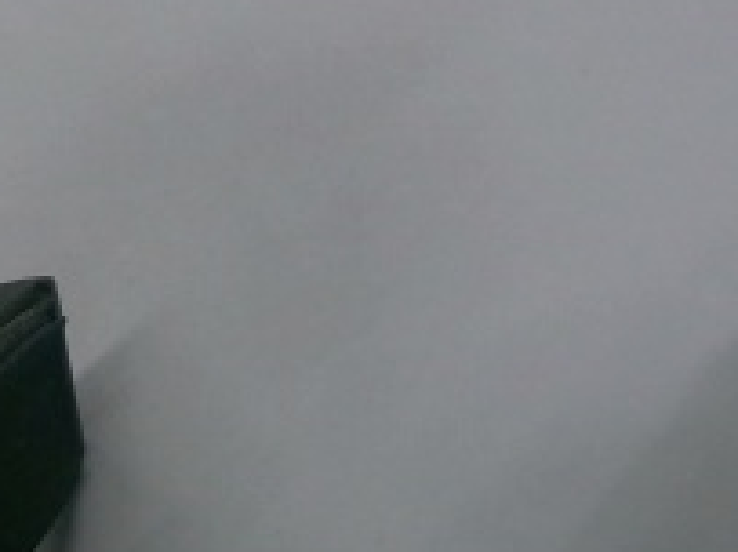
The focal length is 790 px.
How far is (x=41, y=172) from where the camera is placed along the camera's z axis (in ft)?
0.380

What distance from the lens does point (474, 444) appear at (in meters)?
0.096

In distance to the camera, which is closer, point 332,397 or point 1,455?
point 1,455

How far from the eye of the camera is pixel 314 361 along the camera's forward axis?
10.2cm

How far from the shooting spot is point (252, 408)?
0.099 meters

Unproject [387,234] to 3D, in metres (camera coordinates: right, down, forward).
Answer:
(0.003, -0.006, 0.110)

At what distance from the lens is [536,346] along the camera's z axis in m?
0.102

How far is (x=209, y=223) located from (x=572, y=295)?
5.1 centimetres

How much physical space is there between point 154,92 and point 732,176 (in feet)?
0.283

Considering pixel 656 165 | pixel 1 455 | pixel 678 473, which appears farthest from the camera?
pixel 656 165

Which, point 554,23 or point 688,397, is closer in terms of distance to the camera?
point 688,397

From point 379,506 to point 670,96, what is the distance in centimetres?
7.6

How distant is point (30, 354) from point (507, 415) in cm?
5.5

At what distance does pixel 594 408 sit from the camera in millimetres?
98

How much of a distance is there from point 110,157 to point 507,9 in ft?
0.215

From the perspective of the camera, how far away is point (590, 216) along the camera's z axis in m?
0.111

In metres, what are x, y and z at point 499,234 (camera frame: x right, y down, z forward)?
(0.018, -0.006, 0.110)

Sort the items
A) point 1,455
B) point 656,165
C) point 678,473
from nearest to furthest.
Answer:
point 1,455
point 678,473
point 656,165

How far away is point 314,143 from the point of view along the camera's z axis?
117 millimetres

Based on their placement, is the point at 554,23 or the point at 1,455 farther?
the point at 554,23

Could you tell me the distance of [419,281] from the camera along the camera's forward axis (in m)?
0.107

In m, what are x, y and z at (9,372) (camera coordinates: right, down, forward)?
(-0.033, 0.009, 0.075)

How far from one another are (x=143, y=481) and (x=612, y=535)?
2.24 inches
